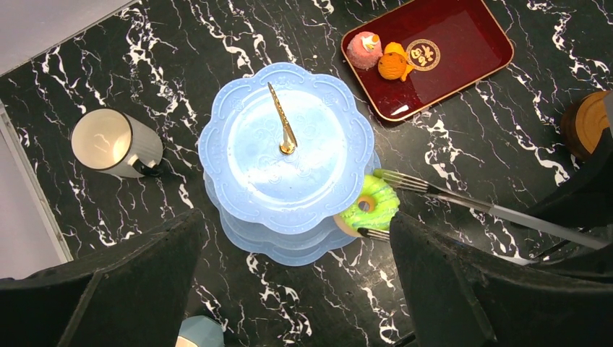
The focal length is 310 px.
Determine the vector, in centimeters, from the camera's origin to the green toy donut, with components along x right, y down, z forward.
Answer:
(6.9, 3.7, 31.6)
If the gripper's fingertips are the origin and the axes are the camera's (x right, y down, z forward), what are the small orange toy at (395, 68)'s coordinates in centimeters?
Answer:
(14.9, -18.6, 33.4)
